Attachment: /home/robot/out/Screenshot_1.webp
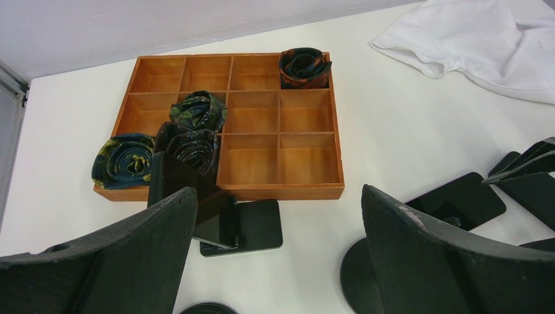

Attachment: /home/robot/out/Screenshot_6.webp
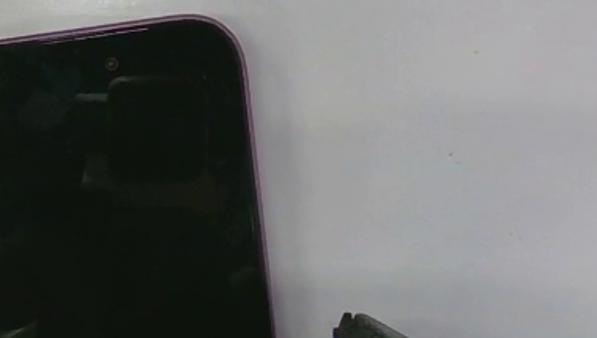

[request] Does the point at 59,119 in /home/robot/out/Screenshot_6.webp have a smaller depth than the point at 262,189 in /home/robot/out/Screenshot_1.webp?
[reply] Yep.
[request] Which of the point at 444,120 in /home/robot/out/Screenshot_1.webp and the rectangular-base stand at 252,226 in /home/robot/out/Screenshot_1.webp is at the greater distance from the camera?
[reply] The point at 444,120 in /home/robot/out/Screenshot_1.webp.
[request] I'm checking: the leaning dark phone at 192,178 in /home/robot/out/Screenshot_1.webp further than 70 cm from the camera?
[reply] Nope.
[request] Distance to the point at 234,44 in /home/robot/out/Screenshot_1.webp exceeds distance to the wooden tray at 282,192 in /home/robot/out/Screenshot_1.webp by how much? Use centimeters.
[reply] 19 cm.
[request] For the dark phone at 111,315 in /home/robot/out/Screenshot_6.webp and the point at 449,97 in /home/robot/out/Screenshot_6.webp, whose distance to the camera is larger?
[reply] The point at 449,97 in /home/robot/out/Screenshot_6.webp.
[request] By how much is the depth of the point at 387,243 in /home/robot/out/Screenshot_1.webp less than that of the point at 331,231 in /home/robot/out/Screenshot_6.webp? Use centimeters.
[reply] 5 cm.
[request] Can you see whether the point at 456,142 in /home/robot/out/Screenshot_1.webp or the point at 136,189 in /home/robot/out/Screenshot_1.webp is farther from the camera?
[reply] The point at 456,142 in /home/robot/out/Screenshot_1.webp.
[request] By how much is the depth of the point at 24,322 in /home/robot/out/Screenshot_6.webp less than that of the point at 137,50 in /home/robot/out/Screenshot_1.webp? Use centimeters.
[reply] 44 cm.
